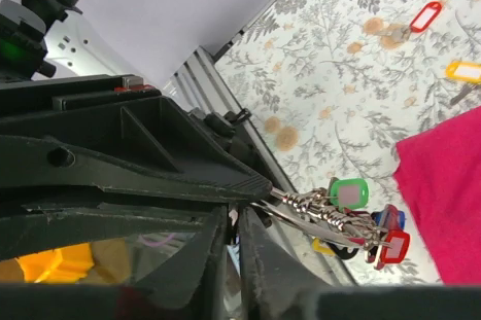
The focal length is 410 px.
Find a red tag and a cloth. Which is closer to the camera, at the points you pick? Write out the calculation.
Red tag: pixel (432, 9), depth ~ 52.1 cm
Cloth: pixel (477, 177), depth ~ 40.3 cm
Depths: 40.3 < 52.1
Answer: cloth
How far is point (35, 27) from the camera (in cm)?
26.9
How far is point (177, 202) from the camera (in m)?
0.158
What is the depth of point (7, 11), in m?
0.257
